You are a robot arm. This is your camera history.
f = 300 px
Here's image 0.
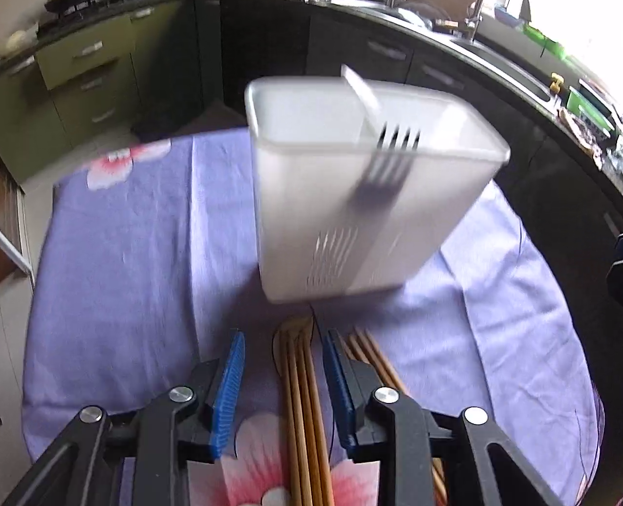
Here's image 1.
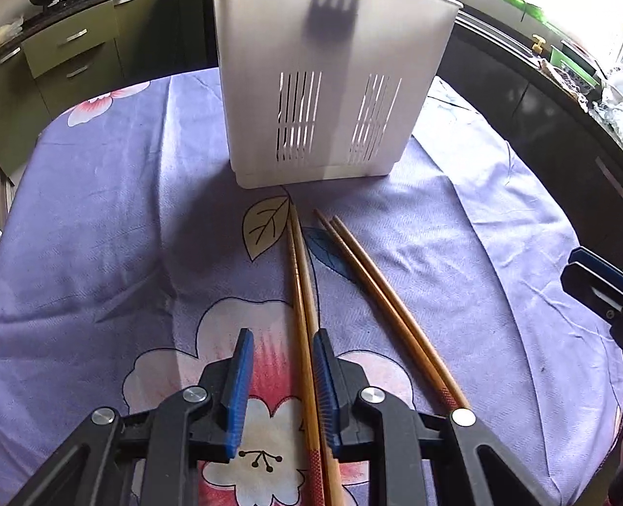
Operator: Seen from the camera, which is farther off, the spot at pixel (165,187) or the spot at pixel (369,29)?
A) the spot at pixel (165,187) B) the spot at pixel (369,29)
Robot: A
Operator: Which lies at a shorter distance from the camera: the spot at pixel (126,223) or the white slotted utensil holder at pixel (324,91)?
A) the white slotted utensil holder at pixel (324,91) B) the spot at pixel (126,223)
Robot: A
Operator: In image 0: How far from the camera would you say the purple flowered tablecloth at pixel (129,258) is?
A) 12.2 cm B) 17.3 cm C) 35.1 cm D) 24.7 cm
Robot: D
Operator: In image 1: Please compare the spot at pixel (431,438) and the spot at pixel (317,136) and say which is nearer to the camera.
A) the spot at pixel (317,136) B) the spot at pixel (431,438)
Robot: B
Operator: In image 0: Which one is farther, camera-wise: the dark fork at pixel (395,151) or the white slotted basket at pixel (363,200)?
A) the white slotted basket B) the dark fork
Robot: A
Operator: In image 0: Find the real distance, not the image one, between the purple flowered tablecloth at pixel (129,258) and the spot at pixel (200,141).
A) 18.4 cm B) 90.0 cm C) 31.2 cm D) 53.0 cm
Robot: A
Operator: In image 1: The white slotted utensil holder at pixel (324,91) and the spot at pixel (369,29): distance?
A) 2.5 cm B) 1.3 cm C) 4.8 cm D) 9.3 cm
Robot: C
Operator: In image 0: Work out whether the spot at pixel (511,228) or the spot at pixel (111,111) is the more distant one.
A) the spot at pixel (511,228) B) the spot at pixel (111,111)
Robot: B
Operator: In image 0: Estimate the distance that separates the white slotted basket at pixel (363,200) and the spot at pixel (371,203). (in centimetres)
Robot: 0.6 cm
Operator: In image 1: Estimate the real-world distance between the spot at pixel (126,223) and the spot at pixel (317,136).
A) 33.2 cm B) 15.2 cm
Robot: B
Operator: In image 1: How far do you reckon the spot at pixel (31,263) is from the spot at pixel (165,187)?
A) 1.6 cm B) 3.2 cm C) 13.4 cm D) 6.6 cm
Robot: C
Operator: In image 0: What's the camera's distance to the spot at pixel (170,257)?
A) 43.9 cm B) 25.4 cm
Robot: B
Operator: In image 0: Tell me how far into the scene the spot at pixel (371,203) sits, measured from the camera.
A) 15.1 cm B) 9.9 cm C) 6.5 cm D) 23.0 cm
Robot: A
